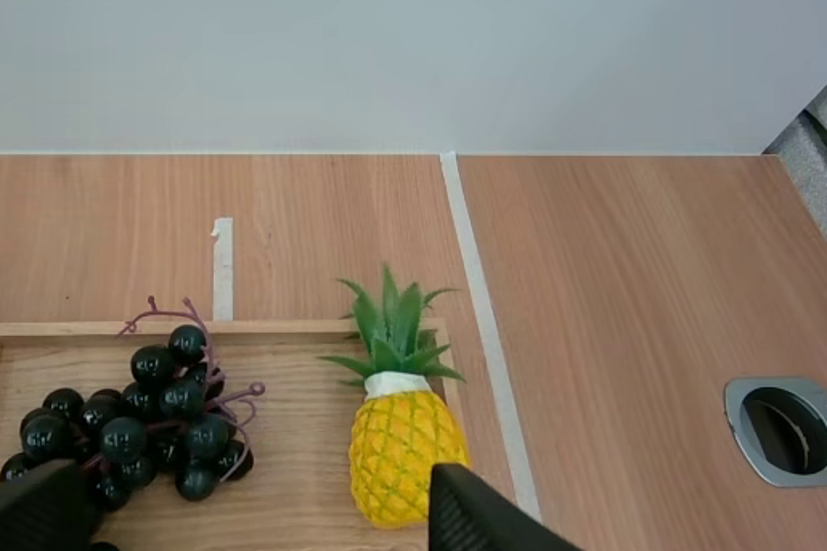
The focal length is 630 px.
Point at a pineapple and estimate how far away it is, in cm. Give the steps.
Pixel: (407, 432)
Edge pixels: (380, 307), (419, 520)
Apparent size = sqrt((419 - 380)^2 + (520 - 307)^2) = 217 px
Physical size ≈ 10.5 cm
Distance = focal length * physical size / apparent size = 630 * 10.5 / 217 = 30.5 cm
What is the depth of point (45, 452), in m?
0.274
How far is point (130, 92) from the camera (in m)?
0.394
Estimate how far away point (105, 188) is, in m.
0.420
